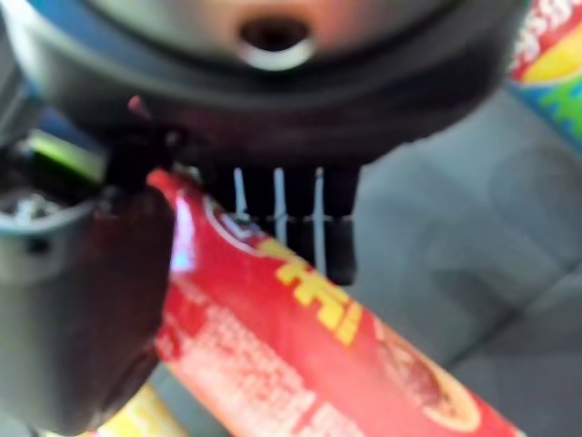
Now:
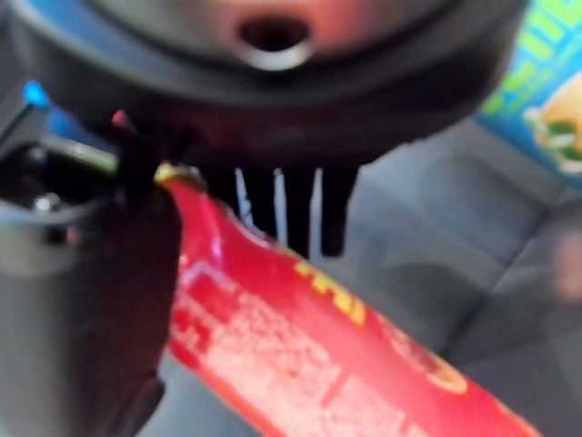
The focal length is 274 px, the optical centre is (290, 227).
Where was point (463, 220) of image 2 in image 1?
[530, 219]
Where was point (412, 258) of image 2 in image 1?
[467, 251]
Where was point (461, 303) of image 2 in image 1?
[510, 300]
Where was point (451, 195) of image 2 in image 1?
[522, 191]
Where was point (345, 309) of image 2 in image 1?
moved
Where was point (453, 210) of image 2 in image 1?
[521, 208]
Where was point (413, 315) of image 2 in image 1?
[458, 304]
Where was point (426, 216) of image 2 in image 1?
[490, 210]
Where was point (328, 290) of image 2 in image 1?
moved
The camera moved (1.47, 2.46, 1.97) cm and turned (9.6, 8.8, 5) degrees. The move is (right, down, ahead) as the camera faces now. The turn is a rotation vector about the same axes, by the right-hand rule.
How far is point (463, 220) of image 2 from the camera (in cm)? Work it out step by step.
Match in image 1: (530, 219)
Lens distortion: small
Corrected for the turn = (530, 219) rotated by (-9.6, -8.8, -5) degrees = (465, 246)
Parallax in y = 246 - 220 = 26 px
Pixels from centre = 246 - 227 = 19 px
Depth = (focal length * move down - pixels from centre * move ahead) / parallax = (274 * 2.46 - 19 * 1.97) / 26 = (674.04 - 37.43) / 26 = 636.61 / 26 = 24.5 cm
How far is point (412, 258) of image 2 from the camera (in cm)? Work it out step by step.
Match in image 1: (467, 251)
Lens distortion: small
Corrected for the turn = (467, 251) rotated by (-9.6, -8.8, -5) degrees = (419, 281)
Parallax in y = 281 - 258 = 23 px
Pixels from centre = 281 - 227 = 54 px
Depth = (focal length * move down - pixels from centre * move ahead) / parallax = (274 * 2.46 - 54 * 1.97) / 23 = (674.04 - 106.38) / 23 = 567.66 / 23 = 24.7 cm
